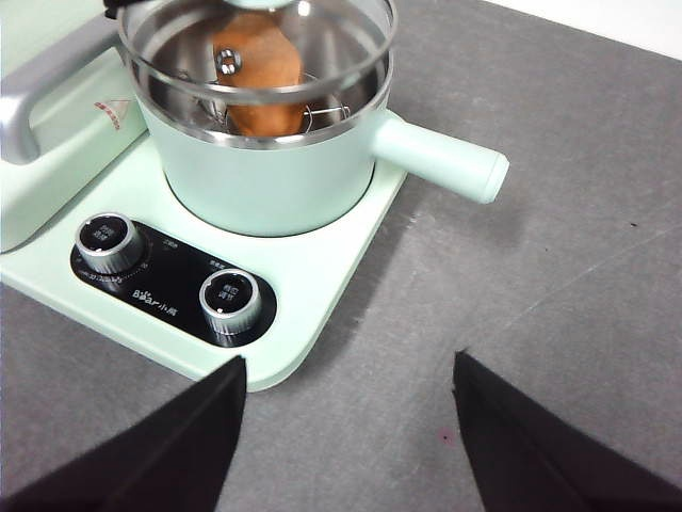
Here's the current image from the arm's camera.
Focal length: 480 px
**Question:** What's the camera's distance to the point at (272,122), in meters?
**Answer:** 0.275m from the camera.

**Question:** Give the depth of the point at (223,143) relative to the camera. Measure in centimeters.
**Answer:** I'd estimate 25.1cm.

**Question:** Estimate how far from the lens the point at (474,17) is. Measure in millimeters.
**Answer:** 602mm from the camera.

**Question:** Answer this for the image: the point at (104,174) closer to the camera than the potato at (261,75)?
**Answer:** No.

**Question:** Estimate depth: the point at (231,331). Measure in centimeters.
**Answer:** About 27.5cm.

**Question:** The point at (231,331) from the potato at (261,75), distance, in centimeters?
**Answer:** Estimated: 14.7cm.

